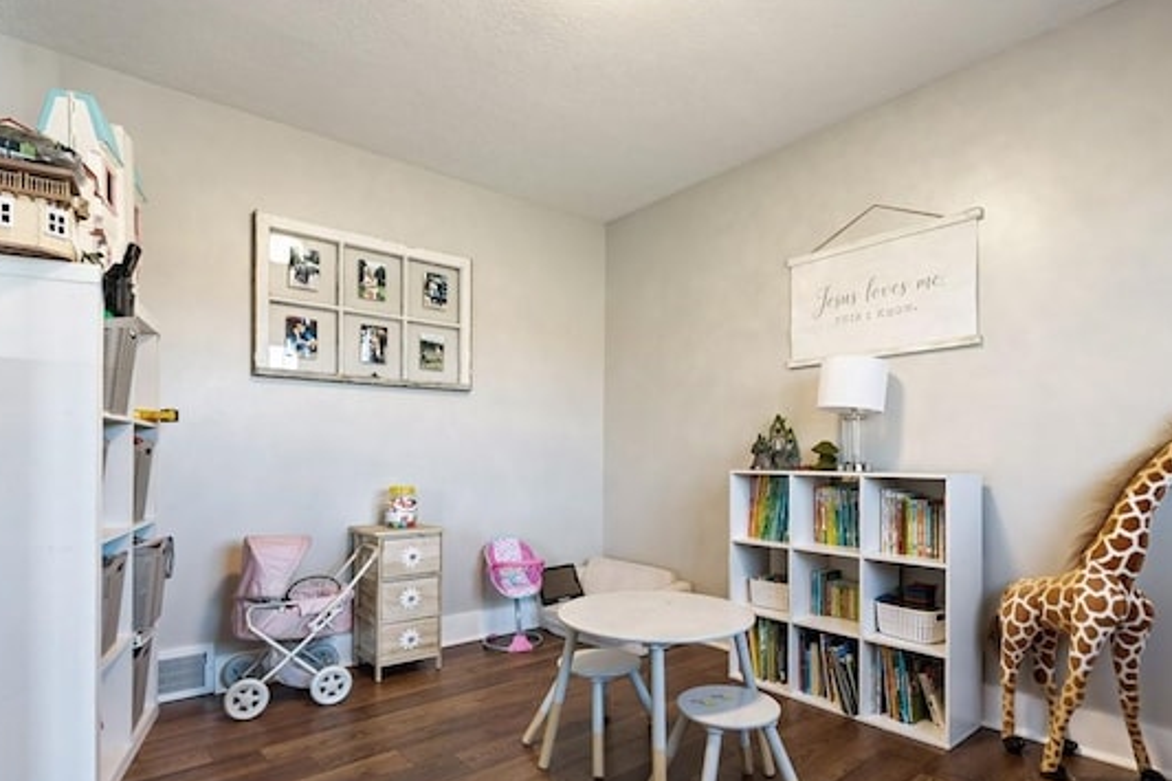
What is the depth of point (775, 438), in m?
3.051
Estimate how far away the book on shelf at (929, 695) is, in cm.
239.5
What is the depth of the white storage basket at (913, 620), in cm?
243.2
